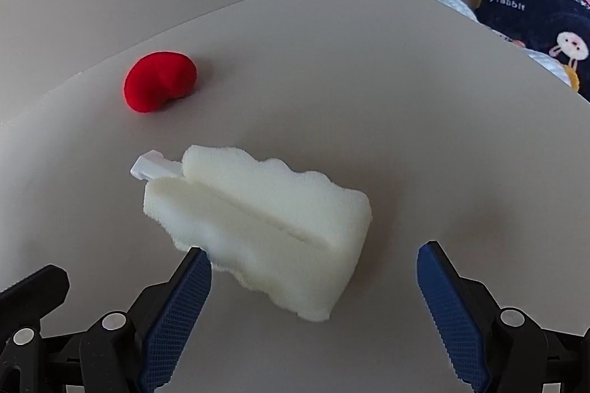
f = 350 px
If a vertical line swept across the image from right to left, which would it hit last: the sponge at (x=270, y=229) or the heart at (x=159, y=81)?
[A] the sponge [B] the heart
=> B
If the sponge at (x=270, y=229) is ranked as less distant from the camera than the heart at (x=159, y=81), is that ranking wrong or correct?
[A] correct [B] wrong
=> A
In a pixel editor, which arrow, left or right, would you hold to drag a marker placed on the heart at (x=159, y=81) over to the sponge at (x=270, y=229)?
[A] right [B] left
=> A
